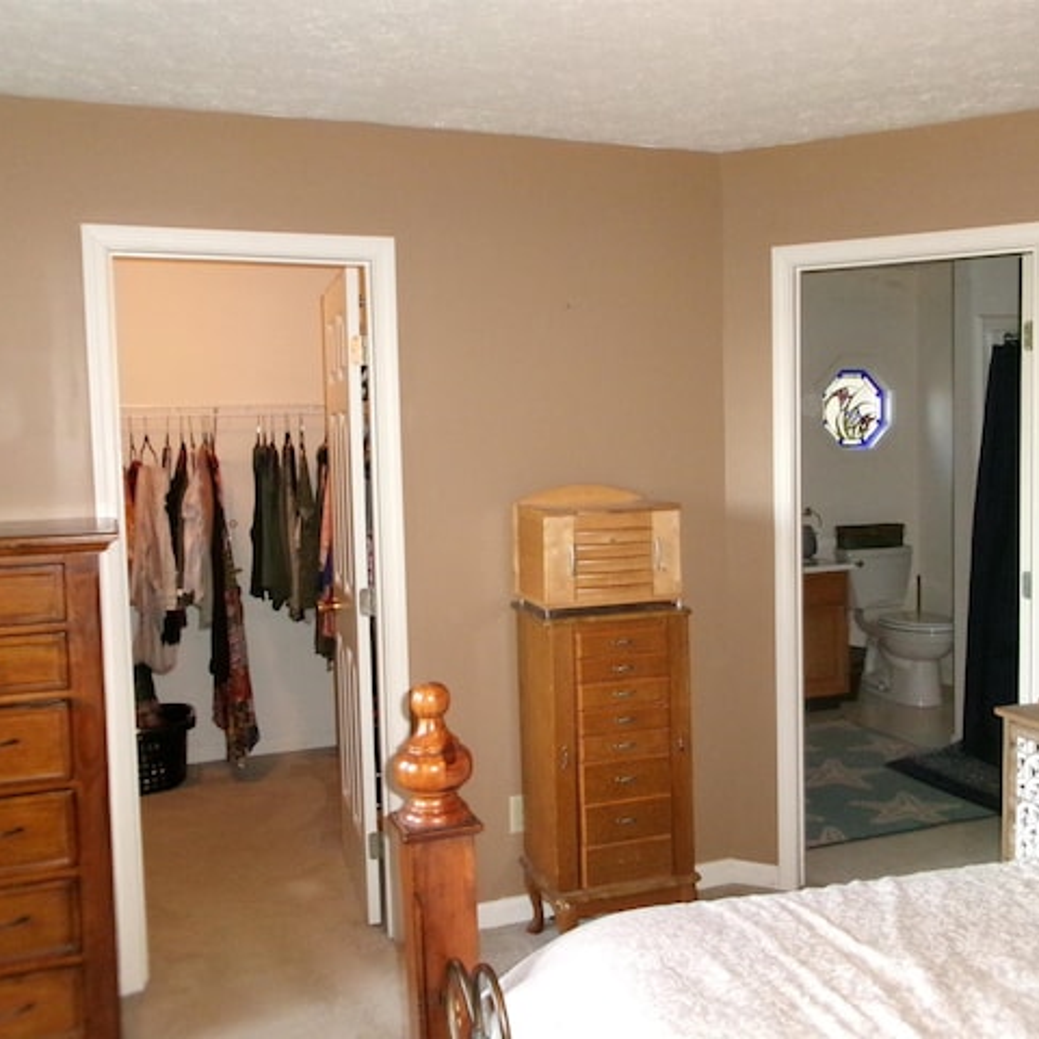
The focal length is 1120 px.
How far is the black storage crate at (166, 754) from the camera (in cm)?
478.1
